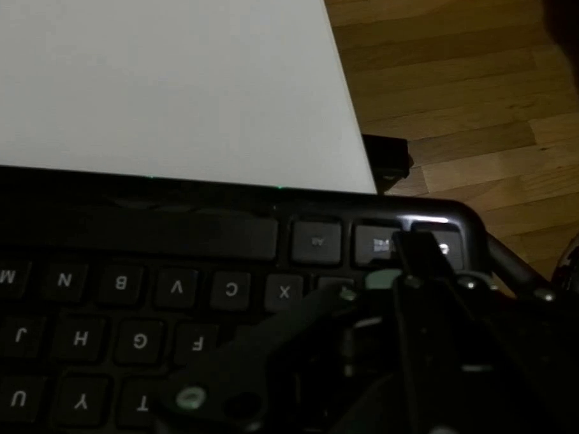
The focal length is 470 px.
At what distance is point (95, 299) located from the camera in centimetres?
16.7

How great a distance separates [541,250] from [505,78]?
41.7cm

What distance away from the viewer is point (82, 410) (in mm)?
155

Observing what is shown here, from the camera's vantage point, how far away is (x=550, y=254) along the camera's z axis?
955 millimetres

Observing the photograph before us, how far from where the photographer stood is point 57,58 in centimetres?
21.4

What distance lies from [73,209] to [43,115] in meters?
0.06

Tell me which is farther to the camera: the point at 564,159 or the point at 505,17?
the point at 505,17

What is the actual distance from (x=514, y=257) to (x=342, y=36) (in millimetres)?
632

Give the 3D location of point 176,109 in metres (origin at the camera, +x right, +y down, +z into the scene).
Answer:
(-0.049, -0.047, 0.209)

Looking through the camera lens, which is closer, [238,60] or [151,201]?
[151,201]

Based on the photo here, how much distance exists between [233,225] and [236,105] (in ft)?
0.21

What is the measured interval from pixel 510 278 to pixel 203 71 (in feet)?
2.53

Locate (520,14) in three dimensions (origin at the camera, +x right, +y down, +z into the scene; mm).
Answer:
(574, -504, 1124)

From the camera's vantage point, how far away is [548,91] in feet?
3.50

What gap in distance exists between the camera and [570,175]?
1007 millimetres

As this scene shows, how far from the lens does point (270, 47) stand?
0.722 ft

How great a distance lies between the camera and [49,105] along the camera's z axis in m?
0.21

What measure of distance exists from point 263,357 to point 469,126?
1055 mm

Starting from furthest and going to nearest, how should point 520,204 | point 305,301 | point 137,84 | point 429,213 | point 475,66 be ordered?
point 475,66, point 520,204, point 137,84, point 429,213, point 305,301

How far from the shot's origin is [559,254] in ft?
3.13

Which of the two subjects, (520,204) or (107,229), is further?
(520,204)

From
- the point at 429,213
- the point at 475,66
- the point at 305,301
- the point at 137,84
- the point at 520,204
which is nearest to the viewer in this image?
the point at 305,301

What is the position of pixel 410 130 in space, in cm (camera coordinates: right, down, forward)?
(27.2, -19.5, 103.3)
